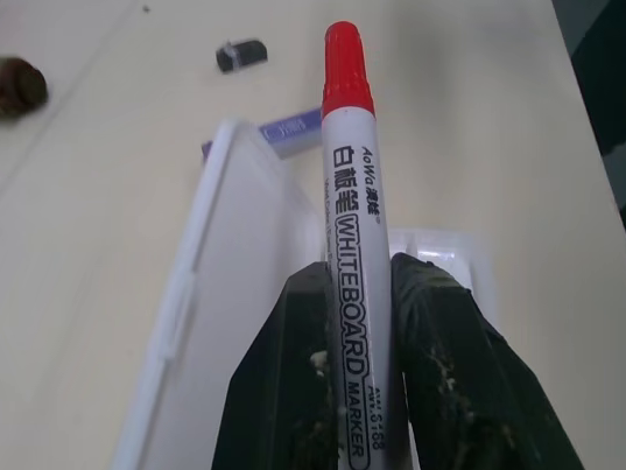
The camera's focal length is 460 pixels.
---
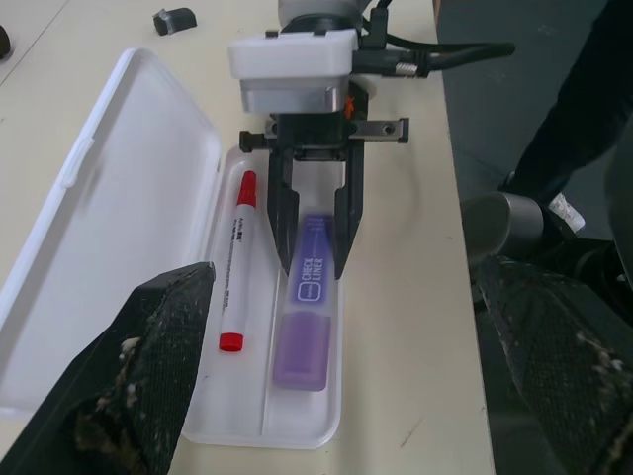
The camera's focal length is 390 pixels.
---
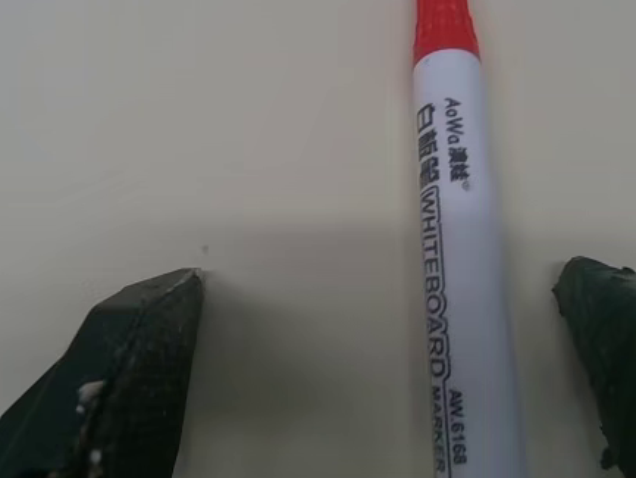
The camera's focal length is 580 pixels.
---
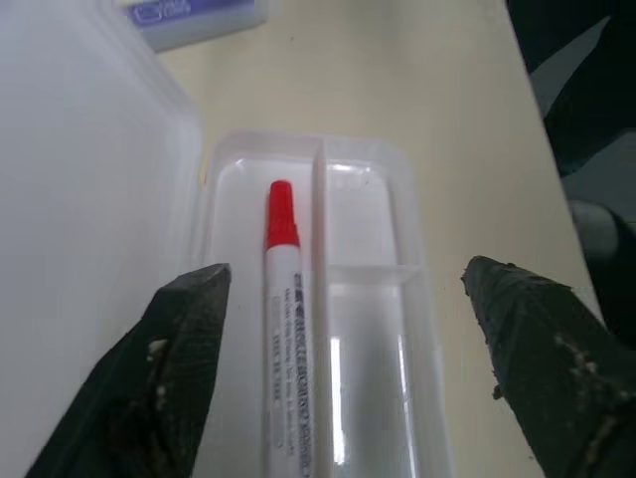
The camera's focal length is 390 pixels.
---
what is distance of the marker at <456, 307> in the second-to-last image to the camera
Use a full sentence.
The marker at <456, 307> in the second-to-last image is at a depth of 0.095 m.
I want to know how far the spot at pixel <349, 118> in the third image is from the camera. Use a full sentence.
The depth of the spot at pixel <349, 118> in the third image is 0.124 m.
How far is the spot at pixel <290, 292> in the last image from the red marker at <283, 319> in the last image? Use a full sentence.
Between the spot at pixel <290, 292> in the last image and the red marker at <283, 319> in the last image, the distance is 0.012 m.
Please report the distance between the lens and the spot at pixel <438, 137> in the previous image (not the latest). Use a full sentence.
Judging by eye, the spot at pixel <438, 137> in the previous image (not the latest) is 0.107 m from the camera.
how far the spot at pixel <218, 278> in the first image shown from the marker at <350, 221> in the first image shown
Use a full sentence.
Going straight from the spot at pixel <218, 278> in the first image shown to the marker at <350, 221> in the first image shown covers 0.080 m.
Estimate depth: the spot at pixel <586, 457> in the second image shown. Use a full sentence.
The image puts the spot at pixel <586, 457> in the second image shown at a depth of 0.063 m.
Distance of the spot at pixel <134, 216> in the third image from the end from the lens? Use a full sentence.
In camera coordinates, the spot at pixel <134, 216> in the third image from the end has a depth of 0.202 m.
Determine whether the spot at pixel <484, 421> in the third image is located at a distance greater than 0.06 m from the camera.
Yes.
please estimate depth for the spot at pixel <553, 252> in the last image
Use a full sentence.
In camera coordinates, the spot at pixel <553, 252> in the last image has a depth of 0.183 m.
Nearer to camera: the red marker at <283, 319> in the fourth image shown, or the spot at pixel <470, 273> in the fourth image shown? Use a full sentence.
Comparing how far the red marker at <283, 319> in the fourth image shown and the spot at pixel <470, 273> in the fourth image shown are from the camera, the nearer is the spot at pixel <470, 273> in the fourth image shown.
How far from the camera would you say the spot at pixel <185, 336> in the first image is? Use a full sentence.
The distance between the lens and the spot at pixel <185, 336> in the first image is 0.142 m.
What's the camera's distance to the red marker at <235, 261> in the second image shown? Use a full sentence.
The red marker at <235, 261> in the second image shown lies at roughly 0.249 m from the camera.
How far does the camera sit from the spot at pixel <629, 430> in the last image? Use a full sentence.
The camera depth at the spot at pixel <629, 430> in the last image is 0.055 m.
